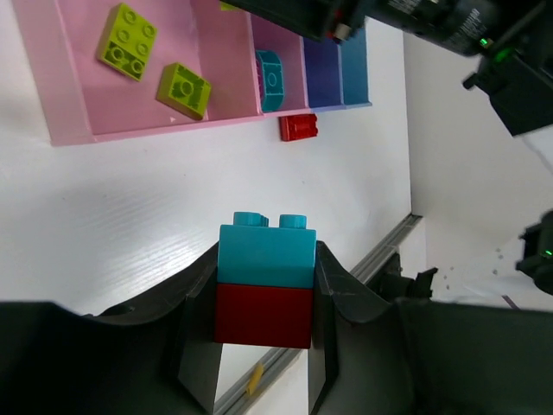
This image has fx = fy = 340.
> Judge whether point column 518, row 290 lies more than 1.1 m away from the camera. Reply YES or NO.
NO.
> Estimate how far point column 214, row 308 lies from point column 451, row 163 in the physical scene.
As the crow flies, point column 451, row 163 to point column 214, row 308 is 0.828 m.
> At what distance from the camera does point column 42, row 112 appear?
Point column 42, row 112 appears at a camera distance of 0.236 m.
